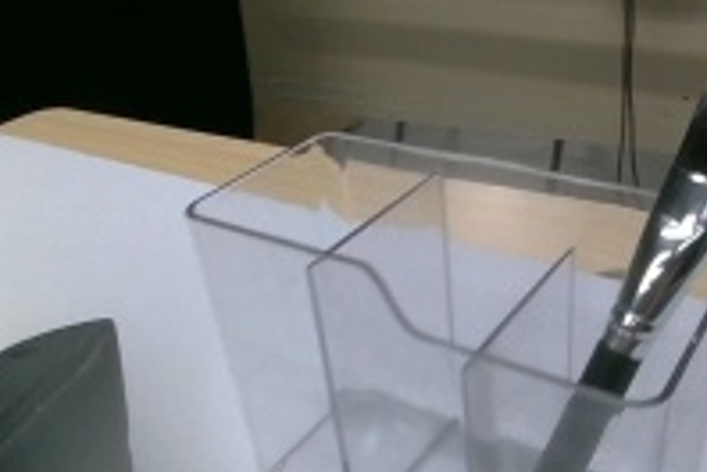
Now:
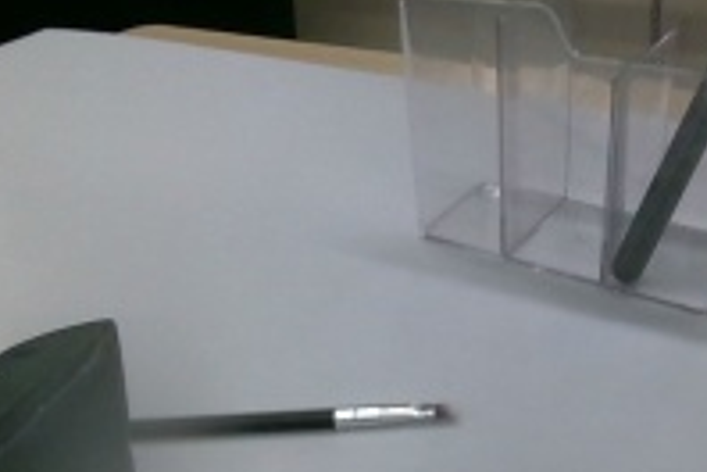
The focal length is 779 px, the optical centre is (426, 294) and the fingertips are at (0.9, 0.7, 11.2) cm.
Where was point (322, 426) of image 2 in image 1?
out of view
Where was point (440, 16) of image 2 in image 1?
[240, 254]
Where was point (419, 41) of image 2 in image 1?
[218, 278]
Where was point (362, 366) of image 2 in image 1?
out of view
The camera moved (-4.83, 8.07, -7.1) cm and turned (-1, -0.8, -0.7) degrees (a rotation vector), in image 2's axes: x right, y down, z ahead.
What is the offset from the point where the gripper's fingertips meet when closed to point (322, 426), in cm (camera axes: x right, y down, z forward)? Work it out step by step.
Same point in image 1: out of view, so can't triangulate
Estimated depth ~ 23.7 cm
Right of the camera = (x - centre x) * depth / focal length = (322 - 426) * 23.7 / 779 = -3.2 cm
Down from the camera = (y - centre y) * depth / focal length = (426 - 294) * 23.7 / 779 = 4.0 cm
From the fingertips = (right, down, depth) - fingertips = (-3.2, 4.0, 23.7) - (0.9, 0.7, 11.2) = (-4.1, 3.3, 12.5) cm
If I closed now, would that point be between the fingertips? no
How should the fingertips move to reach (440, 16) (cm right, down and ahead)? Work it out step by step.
Same point in image 1: (240, 254)
Lens distortion: small
Without the rotation = (240, 254) rotated by (1, 0.8, 0.7) degrees = (252, 238)
Shift in y = 238 - 16 = 222 px
Pixels from centre = 238 - 294 = -56 px
Depth = (focal length * move down - pixels from centre * move ahead) / shift = (779 * 8.07 - (-56) * (-7.1)) / 222 = (6286.53 - 397.6) / 222 = 5888.93 / 222 = 26.5 cm
Right of the camera = (x - centre x) * depth / focal length = (440 - 426) * 26.5 / 779 = 0.5 cm
Down from the camera = (y - centre y) * depth / focal length = (16 - 294) * 26.5 / 779 = -9.5 cm
From the fingertips = (right, down, depth) - fingertips = (0.5, -9.5, 26.5) - (0.9, 0.7, 11.2) = (-0.4, -10.2, 15.3) cm
If I closed now, would that point be between the fingertips? no
